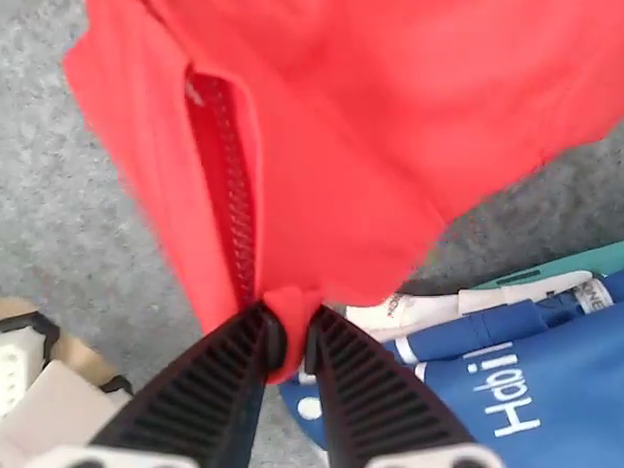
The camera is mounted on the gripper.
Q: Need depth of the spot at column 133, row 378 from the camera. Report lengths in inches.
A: 9.9 inches
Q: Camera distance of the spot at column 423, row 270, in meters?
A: 0.225 meters
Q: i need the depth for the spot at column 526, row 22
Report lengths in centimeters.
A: 17.0 centimeters
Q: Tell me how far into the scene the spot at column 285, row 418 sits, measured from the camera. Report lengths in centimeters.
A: 26.3 centimeters
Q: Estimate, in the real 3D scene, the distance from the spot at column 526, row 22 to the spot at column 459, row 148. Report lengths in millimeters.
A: 50 millimeters
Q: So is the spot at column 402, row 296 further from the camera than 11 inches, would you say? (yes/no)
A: No
